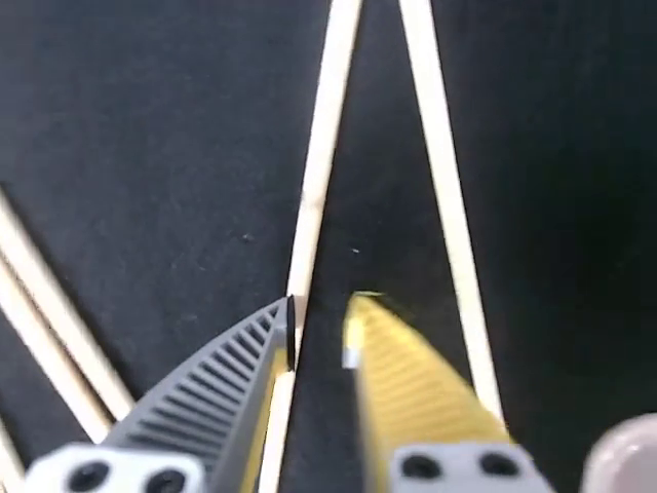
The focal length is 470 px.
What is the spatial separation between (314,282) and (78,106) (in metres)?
0.07

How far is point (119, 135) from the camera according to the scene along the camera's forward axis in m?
0.11

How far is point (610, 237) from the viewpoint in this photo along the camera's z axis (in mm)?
112

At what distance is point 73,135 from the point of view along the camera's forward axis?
11.1 centimetres

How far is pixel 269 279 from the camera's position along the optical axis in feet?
0.41

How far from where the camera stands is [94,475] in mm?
72

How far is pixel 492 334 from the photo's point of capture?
0.12 metres

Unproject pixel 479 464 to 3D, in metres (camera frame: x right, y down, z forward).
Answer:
(0.026, 0.036, 0.075)

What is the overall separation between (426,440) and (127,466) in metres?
0.05

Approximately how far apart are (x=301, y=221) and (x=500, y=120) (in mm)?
52

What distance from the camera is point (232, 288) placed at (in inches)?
4.90

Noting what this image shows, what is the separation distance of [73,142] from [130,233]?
2.5cm

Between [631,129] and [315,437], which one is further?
[315,437]

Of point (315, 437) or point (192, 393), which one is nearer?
point (192, 393)

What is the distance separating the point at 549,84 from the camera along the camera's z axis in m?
0.10

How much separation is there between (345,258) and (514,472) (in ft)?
0.20

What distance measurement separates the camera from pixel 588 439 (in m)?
0.14

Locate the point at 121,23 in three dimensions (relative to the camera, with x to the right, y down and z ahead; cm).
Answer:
(-4.2, -4.7, 10.1)

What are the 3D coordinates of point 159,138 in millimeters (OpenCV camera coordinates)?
(-37, -24, 111)

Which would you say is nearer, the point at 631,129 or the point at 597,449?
the point at 631,129

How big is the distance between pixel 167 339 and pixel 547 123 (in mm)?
110
